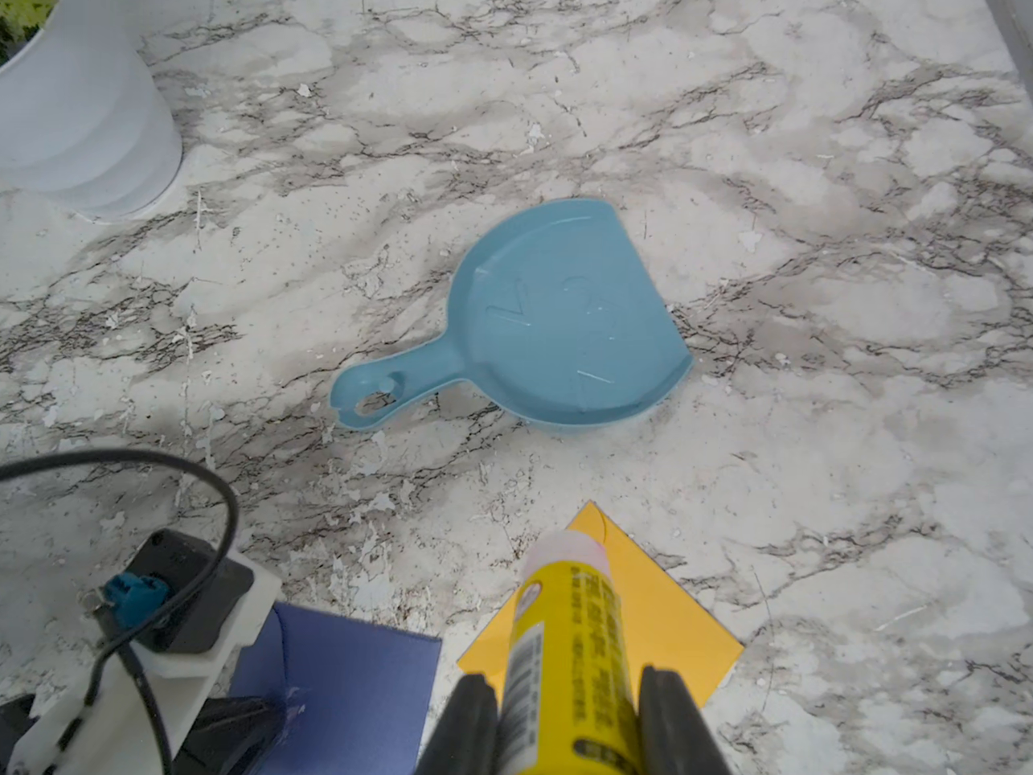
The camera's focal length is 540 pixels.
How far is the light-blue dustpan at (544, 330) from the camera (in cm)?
32.4
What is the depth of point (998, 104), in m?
0.375
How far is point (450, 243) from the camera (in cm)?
36.5
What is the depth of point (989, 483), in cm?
30.6
